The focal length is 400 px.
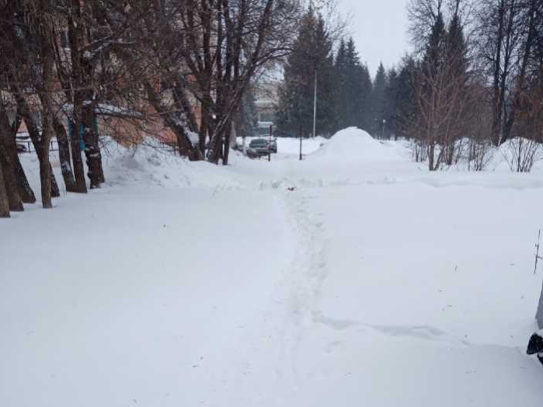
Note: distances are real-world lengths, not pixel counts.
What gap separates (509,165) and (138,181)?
44.3 feet

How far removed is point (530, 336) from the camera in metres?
3.00

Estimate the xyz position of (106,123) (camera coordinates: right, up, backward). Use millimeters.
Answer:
(-3820, 1858, -9277)

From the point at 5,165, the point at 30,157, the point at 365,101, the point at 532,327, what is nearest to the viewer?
the point at 532,327

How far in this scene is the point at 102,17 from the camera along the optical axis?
8.49 m

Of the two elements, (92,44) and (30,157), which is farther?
(30,157)

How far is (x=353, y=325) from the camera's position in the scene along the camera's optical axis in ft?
11.8

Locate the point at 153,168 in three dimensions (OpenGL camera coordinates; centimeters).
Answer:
(-366, 110, -1243)

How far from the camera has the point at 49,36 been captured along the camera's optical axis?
6.14 metres

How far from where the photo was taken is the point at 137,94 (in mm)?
7904

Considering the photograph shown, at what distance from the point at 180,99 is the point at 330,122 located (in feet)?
136

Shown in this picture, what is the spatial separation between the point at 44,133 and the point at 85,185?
2620 millimetres

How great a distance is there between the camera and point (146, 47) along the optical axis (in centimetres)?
790

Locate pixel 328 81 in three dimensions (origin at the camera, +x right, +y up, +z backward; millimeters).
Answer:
(5952, 12559, -40896)

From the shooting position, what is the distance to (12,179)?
22.5 feet

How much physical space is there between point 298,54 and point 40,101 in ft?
32.4

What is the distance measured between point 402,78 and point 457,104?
36.5 m

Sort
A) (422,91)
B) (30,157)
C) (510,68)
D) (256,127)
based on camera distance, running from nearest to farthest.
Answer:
(30,157) < (422,91) < (510,68) < (256,127)

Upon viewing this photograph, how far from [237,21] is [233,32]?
14.1 inches

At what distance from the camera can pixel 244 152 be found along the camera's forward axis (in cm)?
2931

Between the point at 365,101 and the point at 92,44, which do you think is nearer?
the point at 92,44

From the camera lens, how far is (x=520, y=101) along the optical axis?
54.0 ft

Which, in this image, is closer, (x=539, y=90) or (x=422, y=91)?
(x=539, y=90)
